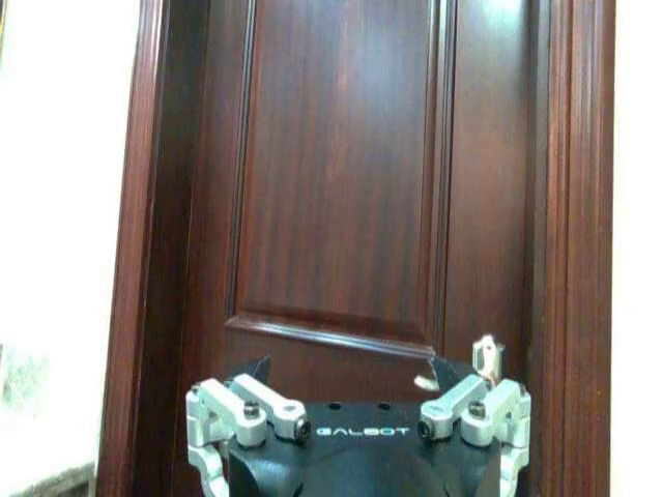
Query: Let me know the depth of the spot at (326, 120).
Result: approximately 0.650 metres
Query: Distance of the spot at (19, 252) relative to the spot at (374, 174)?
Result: approximately 0.906 metres
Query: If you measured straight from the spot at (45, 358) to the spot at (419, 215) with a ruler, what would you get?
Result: approximately 0.850 metres
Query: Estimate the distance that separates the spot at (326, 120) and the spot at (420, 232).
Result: approximately 0.245 metres
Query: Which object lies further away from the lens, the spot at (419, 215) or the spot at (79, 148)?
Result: the spot at (79, 148)
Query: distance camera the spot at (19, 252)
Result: approximately 0.843 metres
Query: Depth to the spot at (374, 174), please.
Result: approximately 0.605 metres
